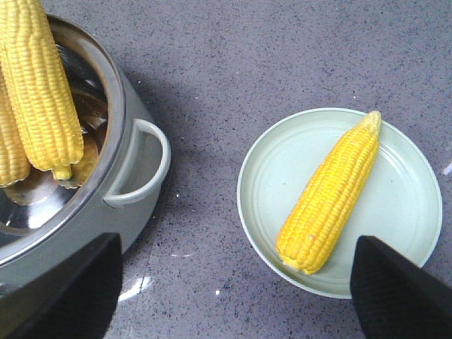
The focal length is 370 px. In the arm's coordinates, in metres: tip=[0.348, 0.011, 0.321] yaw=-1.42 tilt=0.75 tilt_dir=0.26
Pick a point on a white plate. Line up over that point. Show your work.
White plate: pixel (398, 206)
Where the gripper would land: (261, 298)
Offset right in the picture ≈ 0.141 m
Offset up in the picture ≈ 0.090 m
Picture right, in the arm's axes = (cos(yaw), sin(yaw)) = (cos(-1.42), sin(-1.42)) = (0.150, -0.989)
Picture up, in the arm's axes = (-sin(yaw), cos(yaw)) = (0.989, 0.150)
Move = offset right × picture right + offset up × picture up = 0.141 × (0.150, -0.989) + 0.090 × (0.989, 0.150) = (0.110, -0.126) m
Goal = tip + move = (0.348, 0.011) + (0.110, -0.126) = (0.458, -0.115) m
Length of the move = √(0.110² + (-0.126)²) = 0.167 m
Lined up before the move (within 0.02 m)? 0.167 ≥ 0.02, so no
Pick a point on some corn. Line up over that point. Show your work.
Corn: pixel (308, 236)
Where the gripper would land: (261, 298)
Offset right in the picture ≈ 0.044 m
Offset up in the picture ≈ 0.050 m
Picture right, in the arm's axes = (cos(yaw), sin(yaw)) = (cos(-1.42), sin(-1.42)) = (0.150, -0.989)
Picture up, in the arm's axes = (-sin(yaw), cos(yaw)) = (0.989, 0.150)
Move = offset right × picture right + offset up × picture up = 0.044 × (0.150, -0.989) + 0.050 × (0.989, 0.150) = (0.056, -0.036) m
Goal = tip + move = (0.348, 0.011) + (0.056, -0.036) = (0.404, -0.025) m
Length of the move = √(0.056² + (-0.036)²) = 0.067 m
Lined up before the move (within 0.02 m)? 0.067 ≥ 0.02, so no
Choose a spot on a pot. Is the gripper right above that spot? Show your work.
Pot: pixel (43, 229)
Where the gripper would land: (261, 298)
Offset right in the picture ≈ -0.149 m
Offset up in the picture ≈ 0.039 m
Picture right, in the arm's axes = (cos(yaw), sin(yaw)) = (cos(-1.42), sin(-1.42)) = (0.150, -0.989)
Picture up, in the arm's axes = (-sin(yaw), cos(yaw)) = (0.989, 0.150)
Move = offset right × picture right + offset up × picture up = -0.149 × (0.150, -0.989) + 0.039 × (0.989, 0.150) = (0.016, 0.153) m
Goal = tip + move = (0.348, 0.011) + (0.016, 0.153) = (0.364, 0.164) m
Length of the move = √(0.016² + 0.153²) = 0.154 m
Lined up (within 0.02 m)? 0.154 ≥ 0.02, so no
